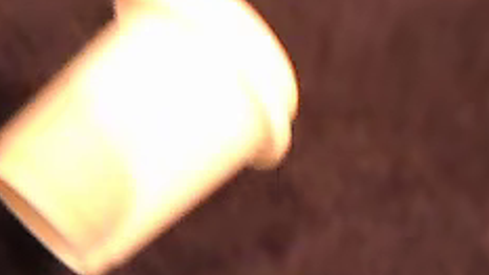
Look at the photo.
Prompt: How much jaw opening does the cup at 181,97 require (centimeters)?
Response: 3.0 cm

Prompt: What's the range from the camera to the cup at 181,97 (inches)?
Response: 5.7 in

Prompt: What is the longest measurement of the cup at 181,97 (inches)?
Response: 1.9 in

